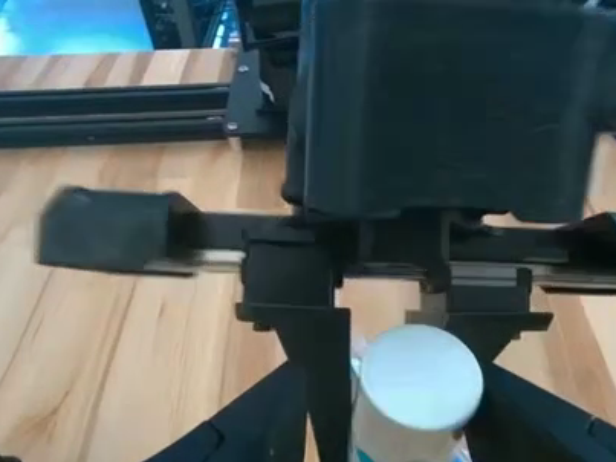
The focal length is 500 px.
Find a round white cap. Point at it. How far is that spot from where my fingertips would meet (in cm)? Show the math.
Where the fingertips would meet: at (388, 367), depth ≈ 11.0 cm
Round white cap: at (419, 369), depth ≈ 8.5 cm
Forward = object depth - fingertip depth = 8.5 - 11.0 = -2.5 cm
Right of the fingertips ≈ 0.3 cm
Down from the fingertips ≈ -0.4 cm
Distance = √(forward² + right² + down²) = √((-2.5)² + 0.3² + (-0.4)²) = 2.5 cm
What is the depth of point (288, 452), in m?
0.081
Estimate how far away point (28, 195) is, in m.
0.444
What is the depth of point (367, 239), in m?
0.130
